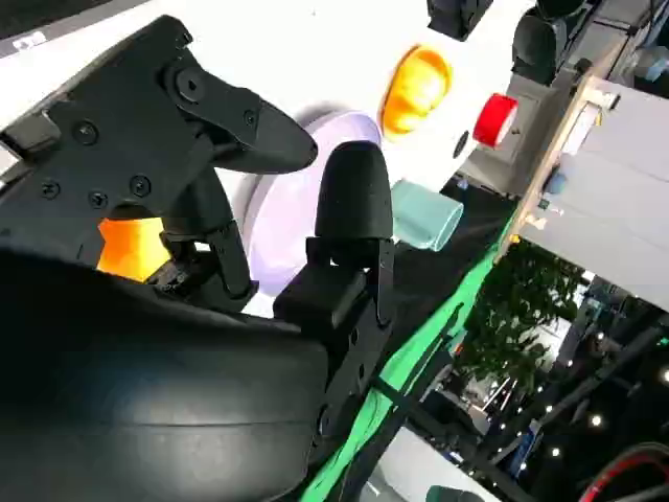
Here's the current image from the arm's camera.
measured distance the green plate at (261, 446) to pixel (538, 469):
No green plate in view
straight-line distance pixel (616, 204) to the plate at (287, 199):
2.24 meters
